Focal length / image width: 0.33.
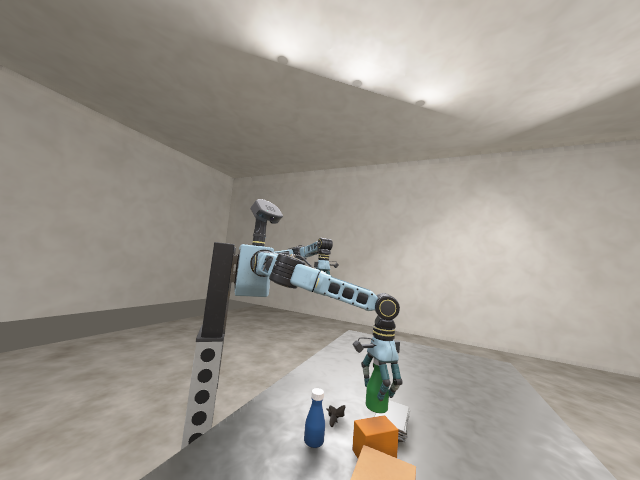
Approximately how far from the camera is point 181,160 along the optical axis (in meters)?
5.90

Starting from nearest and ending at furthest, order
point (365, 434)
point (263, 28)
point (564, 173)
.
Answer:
point (365, 434) < point (263, 28) < point (564, 173)

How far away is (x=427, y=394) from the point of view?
3.128ft

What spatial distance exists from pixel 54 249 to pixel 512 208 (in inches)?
317.67

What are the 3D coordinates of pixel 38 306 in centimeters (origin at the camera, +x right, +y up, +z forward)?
(-454.7, -107.4, 382.0)

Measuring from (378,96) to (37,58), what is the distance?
470.1cm

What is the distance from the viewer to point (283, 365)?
287.1cm

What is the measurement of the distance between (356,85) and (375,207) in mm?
2749

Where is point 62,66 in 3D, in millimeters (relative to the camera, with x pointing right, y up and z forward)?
(-3622, 2440, 3326)

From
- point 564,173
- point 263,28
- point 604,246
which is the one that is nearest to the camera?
point 263,28

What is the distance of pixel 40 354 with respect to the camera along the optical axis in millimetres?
2618

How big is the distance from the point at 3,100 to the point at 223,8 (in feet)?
12.48

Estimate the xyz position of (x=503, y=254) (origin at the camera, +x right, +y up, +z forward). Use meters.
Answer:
(3.386, -0.268, 4.364)

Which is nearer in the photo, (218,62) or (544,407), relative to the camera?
(544,407)

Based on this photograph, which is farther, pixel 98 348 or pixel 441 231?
pixel 441 231

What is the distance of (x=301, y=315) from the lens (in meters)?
5.63

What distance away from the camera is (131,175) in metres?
4.93

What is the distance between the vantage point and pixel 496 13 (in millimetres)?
2188

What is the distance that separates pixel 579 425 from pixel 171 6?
5.61 m

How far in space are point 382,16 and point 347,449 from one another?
3246 millimetres

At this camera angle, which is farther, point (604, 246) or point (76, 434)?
point (604, 246)

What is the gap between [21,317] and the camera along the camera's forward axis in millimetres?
3664

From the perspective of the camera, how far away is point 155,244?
213.17 inches
